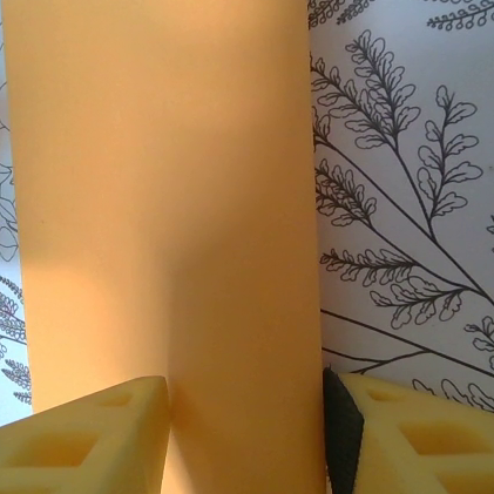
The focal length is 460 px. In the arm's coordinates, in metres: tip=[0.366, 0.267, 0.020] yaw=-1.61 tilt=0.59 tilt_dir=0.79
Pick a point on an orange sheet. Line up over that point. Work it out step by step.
Orange sheet: pixel (158, 58)
Where the gripper would land: (249, 395)
Error right in the image ≈ -0.019 m
Error up in the image ≈ 0.070 m
Image right, in the arm's axes = (cos(yaw), sin(yaw)) = (cos(-1.61), sin(-1.61)) = (-0.039, -0.999)
Image up, in the arm's axes = (-sin(yaw), cos(yaw)) = (0.999, -0.039)
Move = error right · image right + error up · image up = -0.019 · (-0.039, -0.999) + 0.070 · (0.999, -0.039) = (0.071, 0.016) m
Goal = tip + move = (0.366, 0.267) + (0.071, 0.016) = (0.437, 0.283) m
Distance to move = √(0.071² + 0.016²) = 0.073 m
Lined up before moving (within 0.02 m)? 0.073 ≥ 0.02, so no
